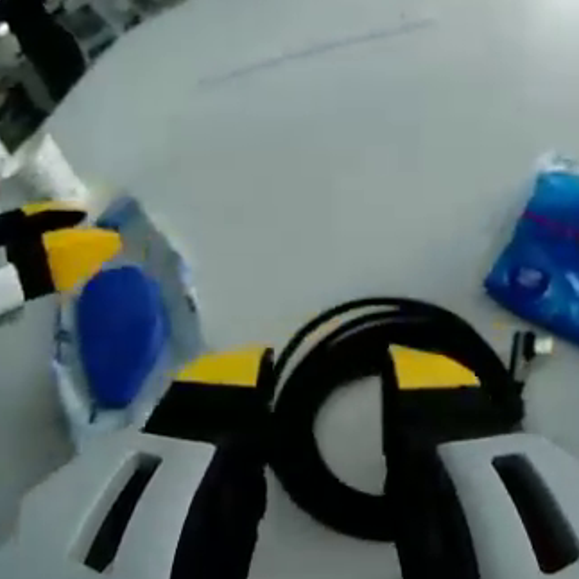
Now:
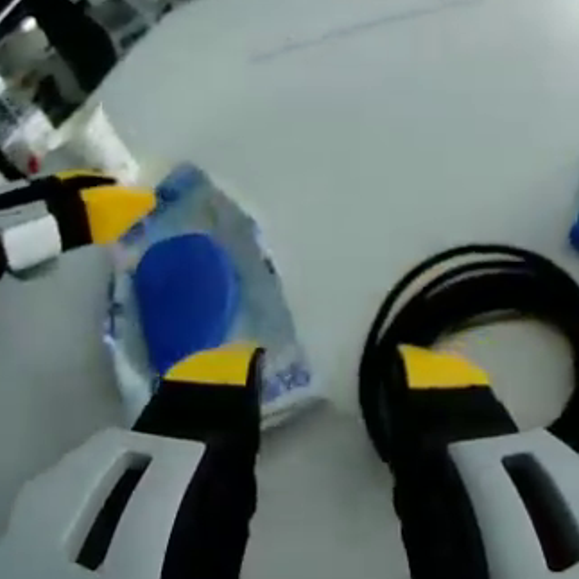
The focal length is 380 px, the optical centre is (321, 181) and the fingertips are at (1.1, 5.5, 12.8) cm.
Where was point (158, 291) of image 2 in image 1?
[97, 322]
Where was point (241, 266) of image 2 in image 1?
[167, 301]
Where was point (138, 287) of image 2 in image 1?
[80, 317]
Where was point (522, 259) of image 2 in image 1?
[428, 310]
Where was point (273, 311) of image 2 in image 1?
[193, 348]
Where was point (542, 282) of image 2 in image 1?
[445, 335]
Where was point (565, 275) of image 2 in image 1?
[471, 329]
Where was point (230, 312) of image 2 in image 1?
[155, 347]
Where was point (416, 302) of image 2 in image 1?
[317, 351]
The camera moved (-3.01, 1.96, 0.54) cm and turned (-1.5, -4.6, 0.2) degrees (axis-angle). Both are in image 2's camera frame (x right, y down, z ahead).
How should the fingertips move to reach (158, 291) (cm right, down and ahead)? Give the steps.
Same point in image 1: (97, 322)
Lens distortion: too large to triangulate
Depth by eye: about 22.0 cm
Right of the camera: about -10.4 cm
Down from the camera: about 7.0 cm
Offset = (right, down, depth) - fingertips = (-10.4, 7.0, 22.0) - (1.1, 5.5, 12.8) = (-11.5, 1.5, 9.2) cm
Between the fingers? no
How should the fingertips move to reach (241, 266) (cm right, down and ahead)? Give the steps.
Same point in image 1: (167, 301)
Lens distortion: too large to triangulate
Depth by eye: about 21.5 cm
Right of the camera: about -4.7 cm
Down from the camera: about 4.9 cm
Offset = (right, down, depth) - fingertips = (-4.7, 4.9, 21.5) - (1.1, 5.5, 12.8) = (-5.8, -0.6, 8.7) cm
Between the fingers? no
